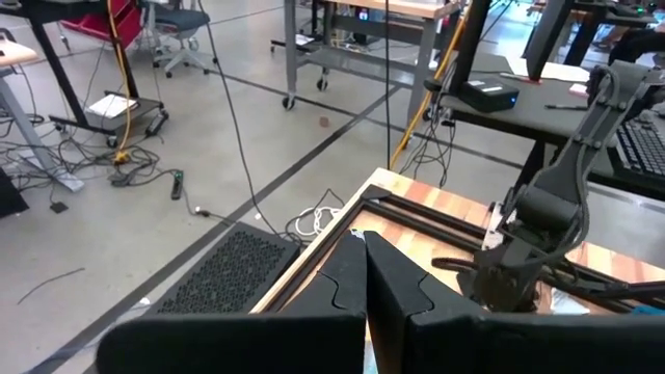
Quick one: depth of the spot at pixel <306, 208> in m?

Its depth is about 2.14 meters.

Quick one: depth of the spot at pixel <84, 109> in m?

Its depth is about 2.67 meters.

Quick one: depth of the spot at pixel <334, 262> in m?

Its depth is about 0.08 meters.

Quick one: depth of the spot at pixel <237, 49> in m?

Its depth is about 4.55 meters.

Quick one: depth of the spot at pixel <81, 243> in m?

Its depth is about 1.80 meters.

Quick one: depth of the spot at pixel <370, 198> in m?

Its depth is about 0.86 meters.

